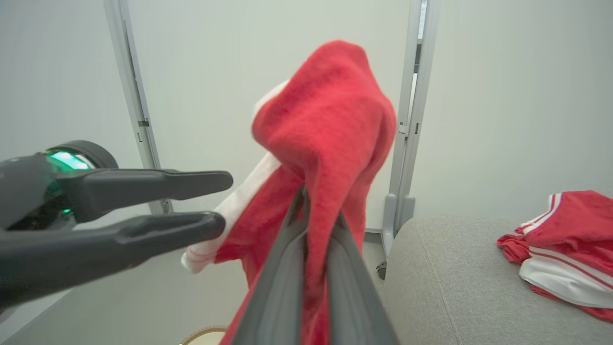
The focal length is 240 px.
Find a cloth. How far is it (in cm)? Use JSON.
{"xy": [562, 248], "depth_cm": 28.1}
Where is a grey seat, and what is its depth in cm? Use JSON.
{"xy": [462, 301], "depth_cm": 31.6}
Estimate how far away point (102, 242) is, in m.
0.079
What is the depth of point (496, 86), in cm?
69.7
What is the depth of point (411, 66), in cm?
73.1
